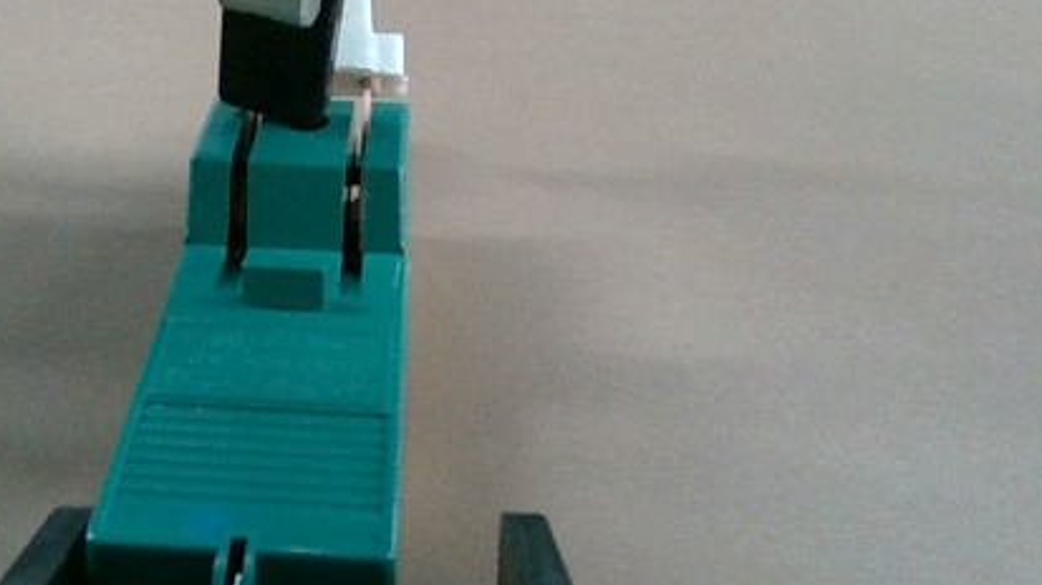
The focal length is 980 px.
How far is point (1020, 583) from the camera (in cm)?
16.4
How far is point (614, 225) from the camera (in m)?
0.252
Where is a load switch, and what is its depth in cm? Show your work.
Location: (273, 424)
Edges: (158, 329), (408, 339)
Span in pixels = sqrt((408 - 158)^2 + (339 - 329)^2) = 250 px
True span ≈ 4.2 cm
Distance from the camera = focal length * true span / span in pixels = 980 * 4.2 / 250 = 16.5 cm
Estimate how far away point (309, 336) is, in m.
0.166
